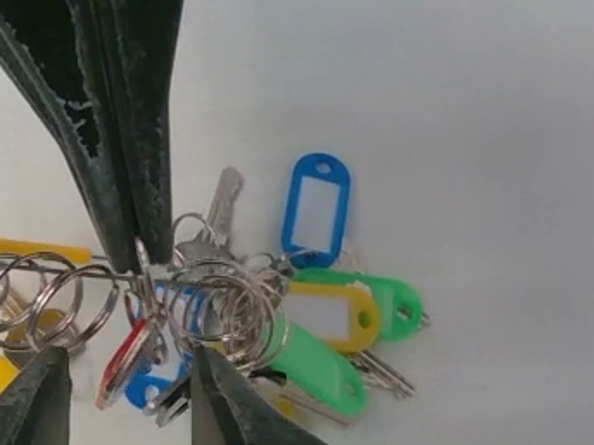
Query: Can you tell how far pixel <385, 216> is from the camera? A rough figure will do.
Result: 29 centimeters
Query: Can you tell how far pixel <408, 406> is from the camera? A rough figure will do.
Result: 26 centimeters
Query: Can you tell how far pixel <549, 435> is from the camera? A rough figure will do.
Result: 27 centimeters
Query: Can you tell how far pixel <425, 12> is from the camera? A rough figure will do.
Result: 34 centimeters
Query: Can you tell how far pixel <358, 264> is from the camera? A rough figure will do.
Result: 28 centimeters
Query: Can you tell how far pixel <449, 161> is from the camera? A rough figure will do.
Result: 31 centimeters
